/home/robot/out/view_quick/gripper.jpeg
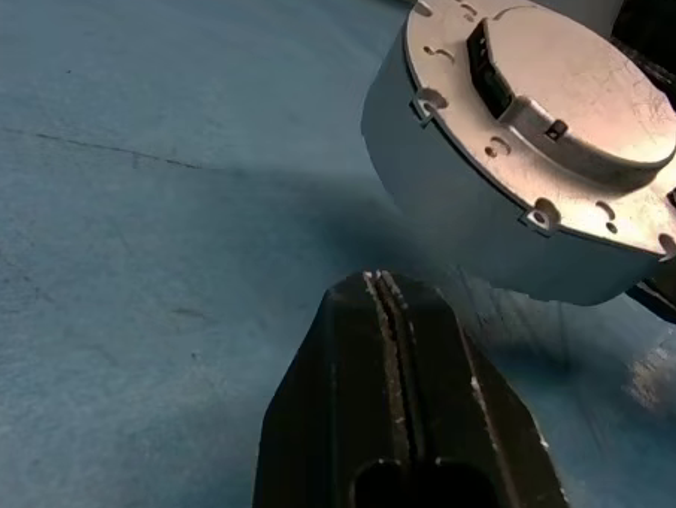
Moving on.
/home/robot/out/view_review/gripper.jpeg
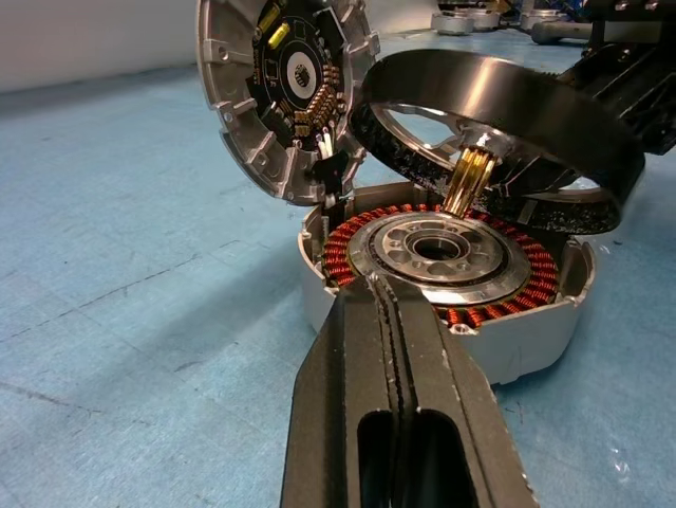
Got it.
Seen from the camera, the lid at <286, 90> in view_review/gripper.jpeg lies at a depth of 14.0 cm.
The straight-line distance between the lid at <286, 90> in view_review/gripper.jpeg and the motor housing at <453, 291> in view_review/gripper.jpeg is 8.6 cm.
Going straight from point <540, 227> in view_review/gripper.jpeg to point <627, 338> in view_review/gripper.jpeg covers 4.8 cm.
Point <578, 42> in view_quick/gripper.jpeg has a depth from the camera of 16.0 cm.
